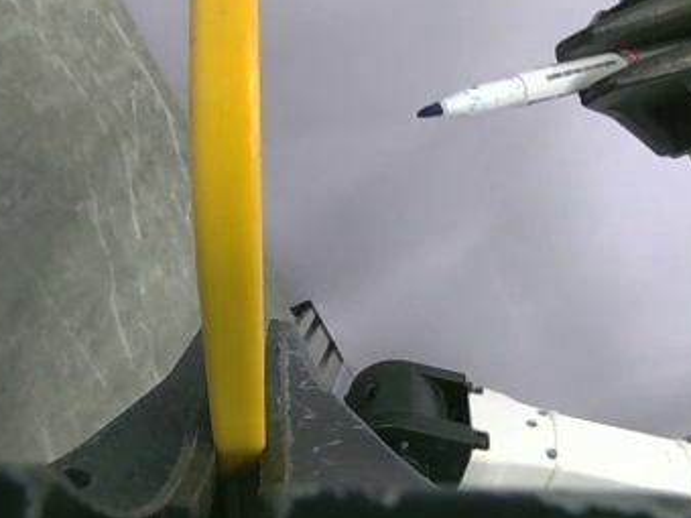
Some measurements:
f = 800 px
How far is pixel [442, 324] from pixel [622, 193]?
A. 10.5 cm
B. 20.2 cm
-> B
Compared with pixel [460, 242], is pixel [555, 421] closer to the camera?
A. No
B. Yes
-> B
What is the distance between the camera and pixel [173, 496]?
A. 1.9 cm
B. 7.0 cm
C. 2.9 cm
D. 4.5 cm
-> B
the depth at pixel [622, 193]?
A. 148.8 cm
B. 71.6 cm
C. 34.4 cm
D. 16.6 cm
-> B
